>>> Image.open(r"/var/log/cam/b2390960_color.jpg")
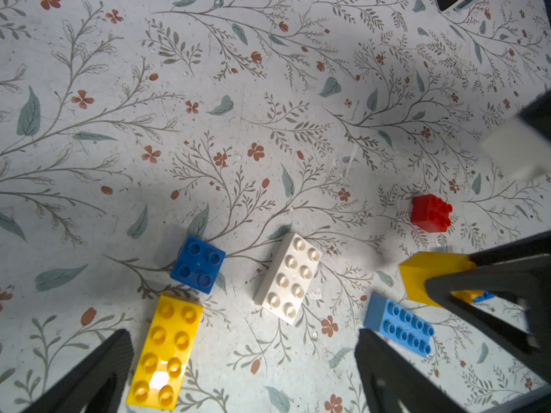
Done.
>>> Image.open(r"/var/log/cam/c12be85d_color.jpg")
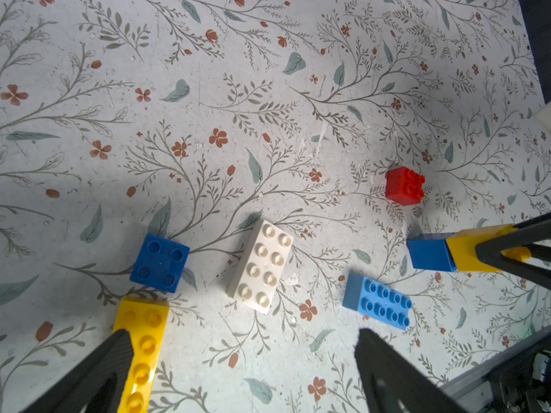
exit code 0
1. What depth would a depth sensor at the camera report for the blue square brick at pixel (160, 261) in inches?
6.4
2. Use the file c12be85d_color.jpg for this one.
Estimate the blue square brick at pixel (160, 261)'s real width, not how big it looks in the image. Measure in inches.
1.2
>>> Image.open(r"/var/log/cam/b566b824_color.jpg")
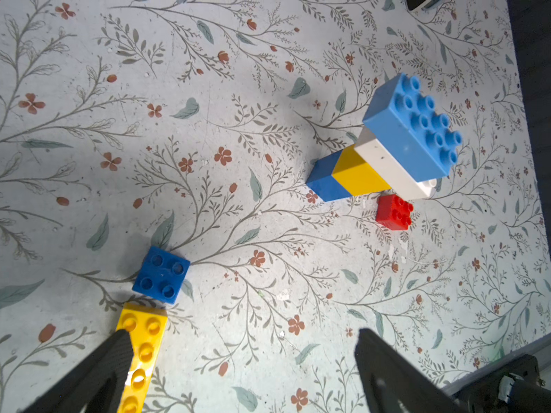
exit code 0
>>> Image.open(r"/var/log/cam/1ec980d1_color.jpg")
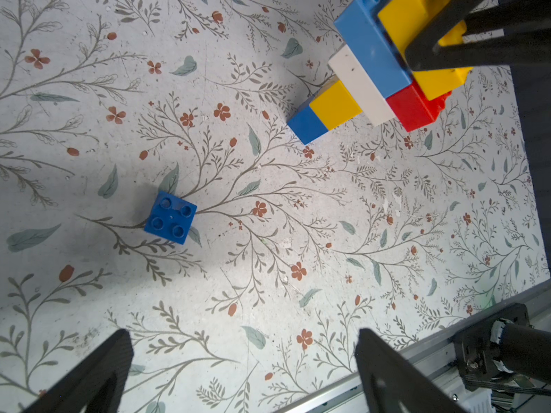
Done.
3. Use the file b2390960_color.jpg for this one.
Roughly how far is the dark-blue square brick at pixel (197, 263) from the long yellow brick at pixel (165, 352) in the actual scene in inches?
2.3
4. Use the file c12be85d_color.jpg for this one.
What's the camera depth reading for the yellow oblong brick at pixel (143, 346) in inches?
5.9
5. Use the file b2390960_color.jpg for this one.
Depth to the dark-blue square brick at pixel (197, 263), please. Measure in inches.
6.8
